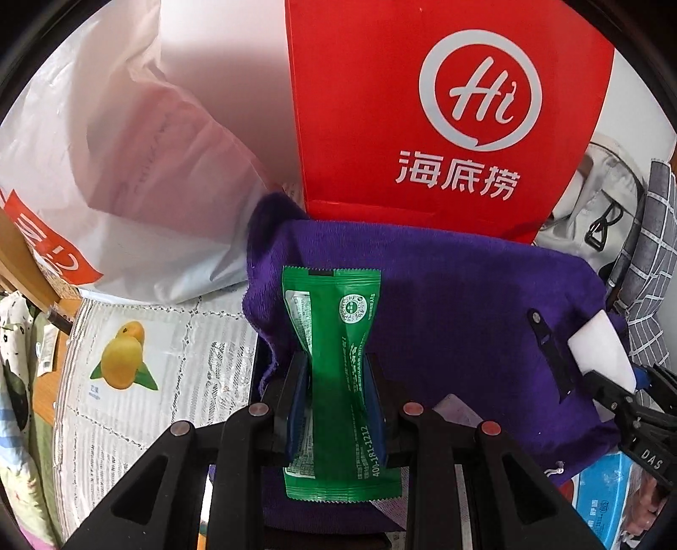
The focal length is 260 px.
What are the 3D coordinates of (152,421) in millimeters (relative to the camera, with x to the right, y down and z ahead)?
(-140, 98, 147)

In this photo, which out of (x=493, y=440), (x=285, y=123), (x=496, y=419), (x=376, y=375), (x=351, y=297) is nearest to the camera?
(x=493, y=440)

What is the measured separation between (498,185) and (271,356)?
0.648 ft

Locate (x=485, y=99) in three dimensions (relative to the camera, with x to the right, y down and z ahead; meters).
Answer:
(0.089, -0.114, 0.101)

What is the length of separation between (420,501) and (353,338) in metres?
0.082

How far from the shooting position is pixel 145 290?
15.5 centimetres

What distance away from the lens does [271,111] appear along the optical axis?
0.205 m

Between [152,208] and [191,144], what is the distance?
43 mm

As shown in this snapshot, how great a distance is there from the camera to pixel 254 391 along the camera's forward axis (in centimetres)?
13.2

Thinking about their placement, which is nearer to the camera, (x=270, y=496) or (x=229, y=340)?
(x=270, y=496)

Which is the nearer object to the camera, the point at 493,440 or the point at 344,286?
the point at 493,440

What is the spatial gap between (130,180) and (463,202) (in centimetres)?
21.4

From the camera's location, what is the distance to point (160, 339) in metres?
0.180

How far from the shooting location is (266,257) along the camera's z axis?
0.596ft

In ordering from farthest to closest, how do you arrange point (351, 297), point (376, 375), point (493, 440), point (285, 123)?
point (285, 123) > point (351, 297) > point (376, 375) > point (493, 440)

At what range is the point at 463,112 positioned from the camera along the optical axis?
4.43 inches

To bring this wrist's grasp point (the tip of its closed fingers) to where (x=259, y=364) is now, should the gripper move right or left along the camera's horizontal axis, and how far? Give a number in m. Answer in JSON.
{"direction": "left", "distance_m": 0.043}

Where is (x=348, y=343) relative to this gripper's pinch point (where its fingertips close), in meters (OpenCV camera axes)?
(0.007, -0.012, -0.013)

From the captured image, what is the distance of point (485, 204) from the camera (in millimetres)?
171

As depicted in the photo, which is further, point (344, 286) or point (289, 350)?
point (289, 350)

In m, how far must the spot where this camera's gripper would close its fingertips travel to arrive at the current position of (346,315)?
0.027

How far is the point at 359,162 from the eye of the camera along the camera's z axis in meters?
0.156

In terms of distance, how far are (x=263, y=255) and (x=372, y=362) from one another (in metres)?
0.120

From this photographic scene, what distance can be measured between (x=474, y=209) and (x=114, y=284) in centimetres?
27.2

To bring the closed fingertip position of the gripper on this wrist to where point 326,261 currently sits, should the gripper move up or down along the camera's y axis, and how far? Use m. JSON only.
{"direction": "up", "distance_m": 0.060}

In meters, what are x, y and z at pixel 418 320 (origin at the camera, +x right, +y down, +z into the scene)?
(0.064, 0.020, 0.192)

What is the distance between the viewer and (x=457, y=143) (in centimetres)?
13.2
